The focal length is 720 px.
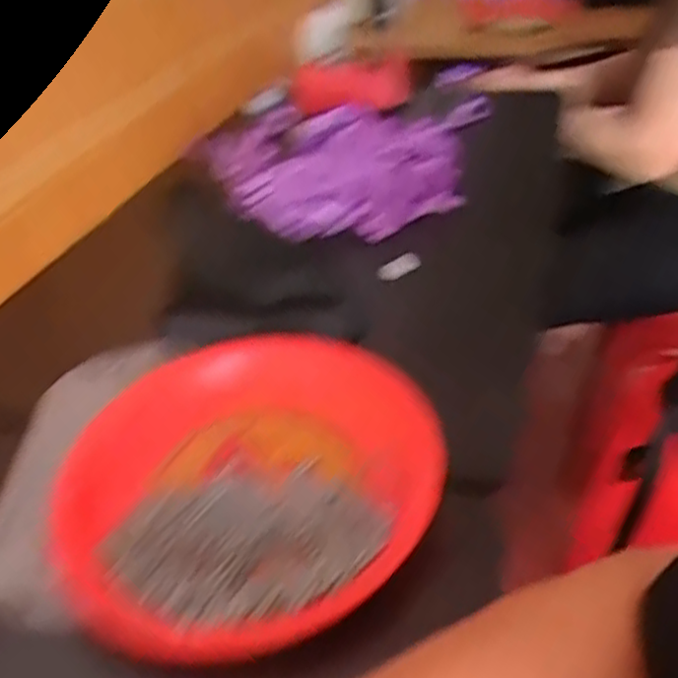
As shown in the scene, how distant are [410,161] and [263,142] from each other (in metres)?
0.256

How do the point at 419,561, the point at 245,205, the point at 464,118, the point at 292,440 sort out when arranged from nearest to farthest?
1. the point at 419,561
2. the point at 292,440
3. the point at 245,205
4. the point at 464,118

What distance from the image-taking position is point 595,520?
90.8 cm

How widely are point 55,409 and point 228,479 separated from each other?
16.2cm

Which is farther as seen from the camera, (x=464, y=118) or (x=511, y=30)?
(x=511, y=30)

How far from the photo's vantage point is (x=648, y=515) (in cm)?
86.8

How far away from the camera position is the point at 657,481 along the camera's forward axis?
0.837m

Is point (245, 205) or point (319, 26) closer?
point (245, 205)

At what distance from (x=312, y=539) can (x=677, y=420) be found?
524 millimetres

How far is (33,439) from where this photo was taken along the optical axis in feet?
1.652

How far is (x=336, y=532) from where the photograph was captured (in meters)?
0.425

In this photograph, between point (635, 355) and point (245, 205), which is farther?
point (635, 355)

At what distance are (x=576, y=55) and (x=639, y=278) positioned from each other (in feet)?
1.353

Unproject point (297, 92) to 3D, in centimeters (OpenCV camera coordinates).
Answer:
(-6.1, -36.0, 105.4)

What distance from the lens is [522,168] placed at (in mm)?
1172

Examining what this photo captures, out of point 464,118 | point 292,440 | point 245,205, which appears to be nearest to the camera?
point 292,440

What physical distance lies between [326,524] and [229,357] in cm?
13.4

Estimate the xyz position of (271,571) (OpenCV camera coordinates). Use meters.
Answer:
(-0.038, 0.132, 0.412)

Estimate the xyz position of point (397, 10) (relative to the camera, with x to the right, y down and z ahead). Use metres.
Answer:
(0.111, -0.624, 1.371)

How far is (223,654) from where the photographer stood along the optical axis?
361 mm

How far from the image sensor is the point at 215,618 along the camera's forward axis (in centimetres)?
36.7

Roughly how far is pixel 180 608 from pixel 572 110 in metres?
0.897

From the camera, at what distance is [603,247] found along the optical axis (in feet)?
3.889
